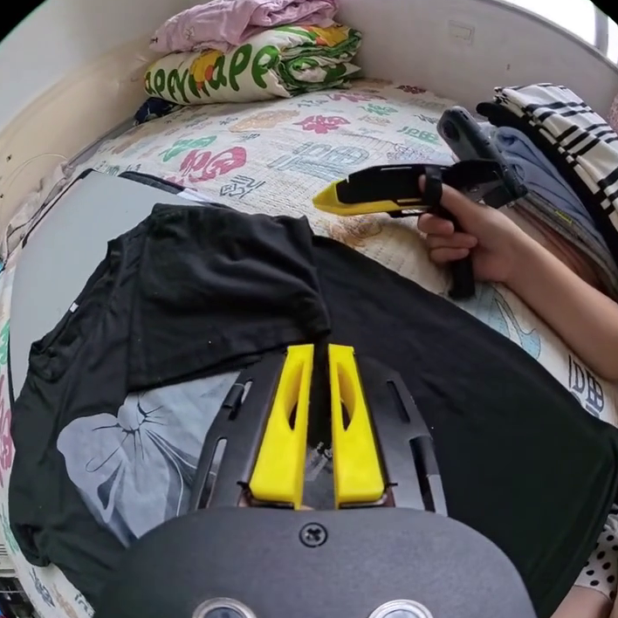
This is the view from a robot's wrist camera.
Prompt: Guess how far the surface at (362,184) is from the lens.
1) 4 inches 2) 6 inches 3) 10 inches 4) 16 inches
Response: 3

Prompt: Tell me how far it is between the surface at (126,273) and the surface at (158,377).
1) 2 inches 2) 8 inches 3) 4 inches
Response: 2

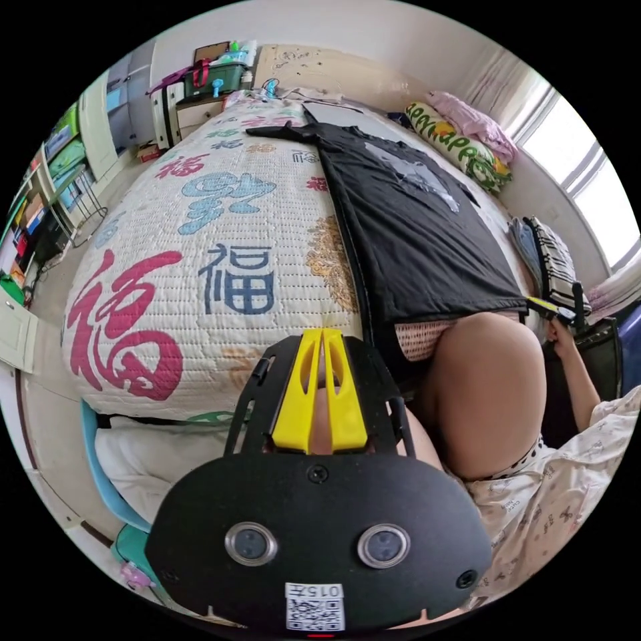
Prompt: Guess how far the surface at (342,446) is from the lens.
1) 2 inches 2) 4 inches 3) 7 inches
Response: 1

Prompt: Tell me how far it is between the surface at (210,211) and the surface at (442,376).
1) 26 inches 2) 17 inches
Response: 2

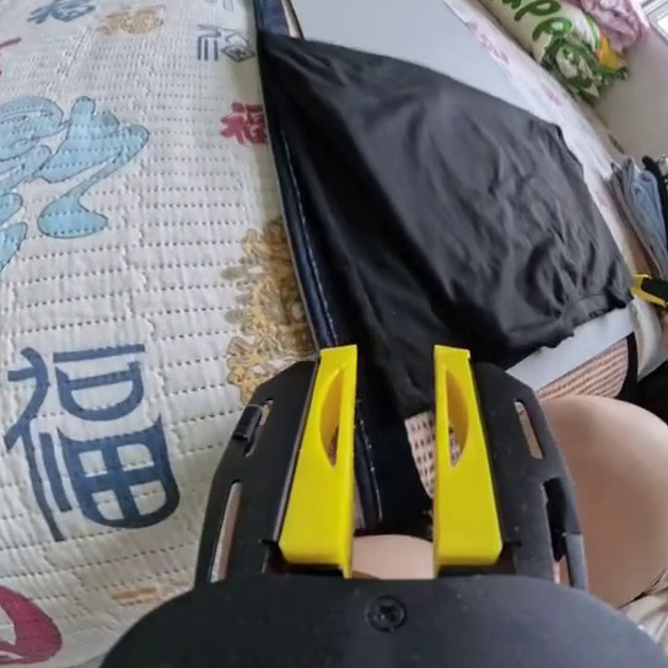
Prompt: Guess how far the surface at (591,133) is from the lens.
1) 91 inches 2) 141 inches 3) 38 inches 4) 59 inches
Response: 3

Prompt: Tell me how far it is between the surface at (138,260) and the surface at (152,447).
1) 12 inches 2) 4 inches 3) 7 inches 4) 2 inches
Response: 2

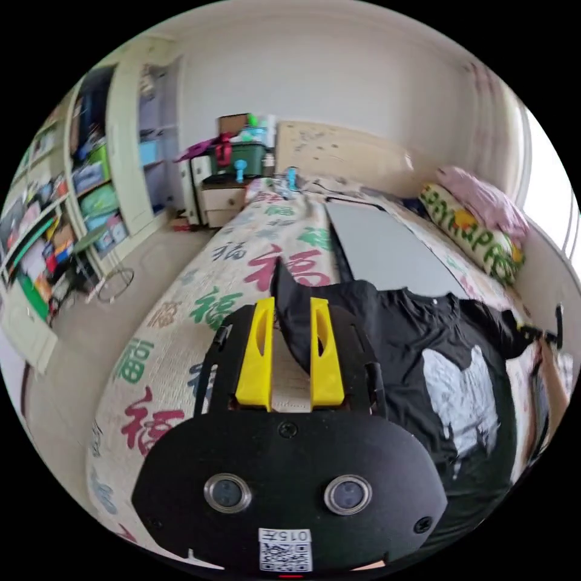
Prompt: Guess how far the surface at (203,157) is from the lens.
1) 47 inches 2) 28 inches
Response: 1

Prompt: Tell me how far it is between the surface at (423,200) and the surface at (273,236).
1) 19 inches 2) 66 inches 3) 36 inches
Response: 2

